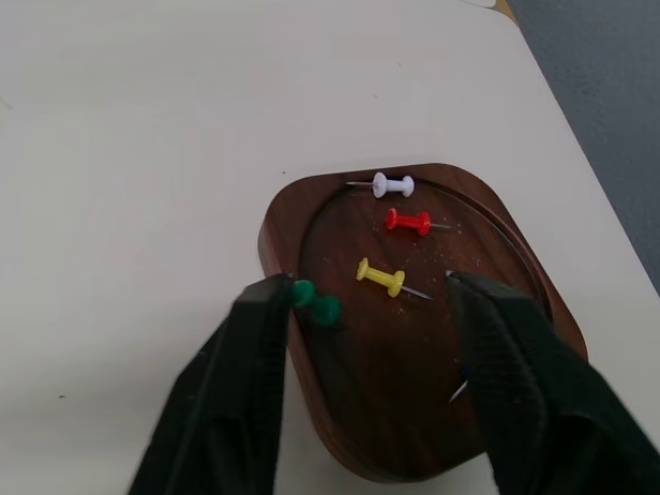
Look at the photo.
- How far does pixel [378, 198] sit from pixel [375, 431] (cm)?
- about 8.0 cm
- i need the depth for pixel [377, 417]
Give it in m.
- about 0.108 m
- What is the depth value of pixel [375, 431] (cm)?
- about 10.5 cm
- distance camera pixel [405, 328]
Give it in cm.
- about 13.0 cm
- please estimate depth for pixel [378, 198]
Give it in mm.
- about 154 mm
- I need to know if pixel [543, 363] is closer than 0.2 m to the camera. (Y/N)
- Y
